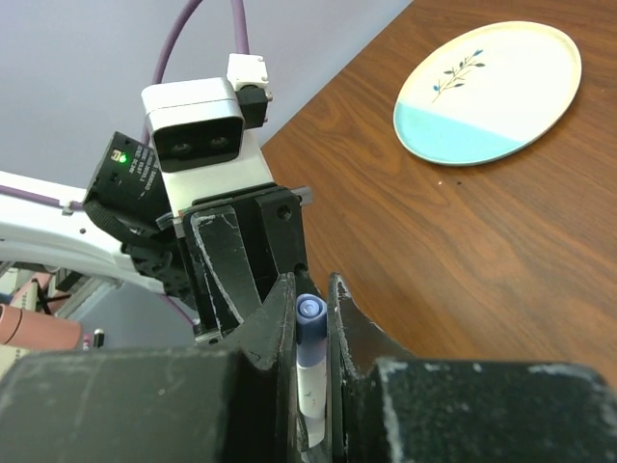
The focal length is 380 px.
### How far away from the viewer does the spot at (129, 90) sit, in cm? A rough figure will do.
56 centimeters

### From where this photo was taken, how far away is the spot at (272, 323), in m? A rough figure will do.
0.09 meters

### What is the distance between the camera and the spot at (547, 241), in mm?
352 millimeters

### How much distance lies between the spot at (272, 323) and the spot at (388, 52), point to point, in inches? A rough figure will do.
24 inches

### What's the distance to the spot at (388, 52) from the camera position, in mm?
588 millimeters

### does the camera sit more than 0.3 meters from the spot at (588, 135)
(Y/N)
Y

